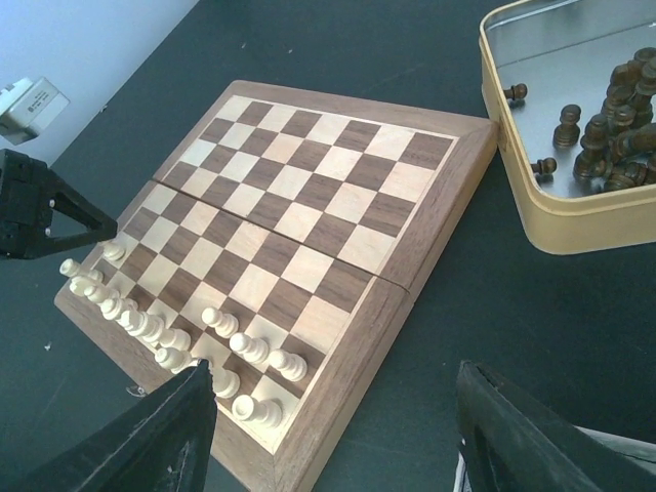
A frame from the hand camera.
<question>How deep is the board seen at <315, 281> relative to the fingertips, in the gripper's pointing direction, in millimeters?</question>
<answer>About 162 mm along the axis.</answer>
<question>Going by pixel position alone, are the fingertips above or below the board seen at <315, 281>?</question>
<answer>The fingertips appear below the board seen at <315, 281> in the photo.</answer>
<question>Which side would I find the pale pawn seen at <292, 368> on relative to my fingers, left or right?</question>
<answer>Easy: left.</answer>
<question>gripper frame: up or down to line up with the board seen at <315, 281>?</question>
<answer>Go down.</answer>
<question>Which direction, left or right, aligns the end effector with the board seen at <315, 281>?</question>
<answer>Should be left.</answer>
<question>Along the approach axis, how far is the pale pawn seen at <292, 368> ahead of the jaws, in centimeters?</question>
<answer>10.8 cm forward.</answer>
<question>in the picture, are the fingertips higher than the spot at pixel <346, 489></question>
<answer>Yes.</answer>
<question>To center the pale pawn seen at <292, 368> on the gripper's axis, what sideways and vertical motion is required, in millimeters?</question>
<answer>Go 23 mm left and 94 mm down.</answer>
